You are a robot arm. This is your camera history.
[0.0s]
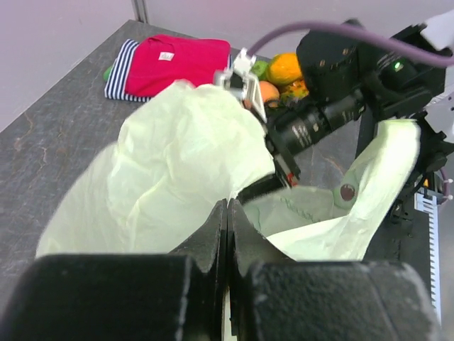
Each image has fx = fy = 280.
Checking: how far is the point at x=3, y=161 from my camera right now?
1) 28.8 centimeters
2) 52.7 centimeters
2)
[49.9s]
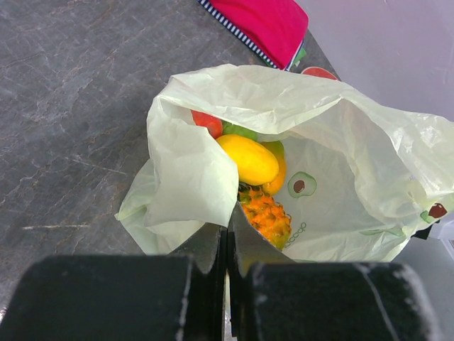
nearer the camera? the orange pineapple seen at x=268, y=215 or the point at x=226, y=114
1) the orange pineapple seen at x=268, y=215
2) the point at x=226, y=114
2)
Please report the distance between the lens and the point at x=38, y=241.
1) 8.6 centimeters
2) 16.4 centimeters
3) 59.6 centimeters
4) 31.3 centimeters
4)
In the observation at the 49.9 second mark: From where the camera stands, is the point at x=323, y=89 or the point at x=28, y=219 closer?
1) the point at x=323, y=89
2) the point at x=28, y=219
1)
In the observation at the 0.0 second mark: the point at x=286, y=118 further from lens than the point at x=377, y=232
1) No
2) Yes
1)
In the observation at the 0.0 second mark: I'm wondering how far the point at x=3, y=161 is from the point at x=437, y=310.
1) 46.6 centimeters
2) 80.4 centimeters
2)
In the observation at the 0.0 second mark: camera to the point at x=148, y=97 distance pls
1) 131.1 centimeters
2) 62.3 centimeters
2)
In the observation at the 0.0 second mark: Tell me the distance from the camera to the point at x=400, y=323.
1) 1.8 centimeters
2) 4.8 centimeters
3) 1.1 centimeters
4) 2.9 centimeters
4)
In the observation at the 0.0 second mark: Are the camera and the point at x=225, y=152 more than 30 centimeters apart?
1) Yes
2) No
2)
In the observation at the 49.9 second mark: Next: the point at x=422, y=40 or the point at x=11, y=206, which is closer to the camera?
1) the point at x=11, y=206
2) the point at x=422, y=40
1)
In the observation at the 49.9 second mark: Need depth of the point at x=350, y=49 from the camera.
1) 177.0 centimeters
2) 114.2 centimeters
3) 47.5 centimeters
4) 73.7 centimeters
4)
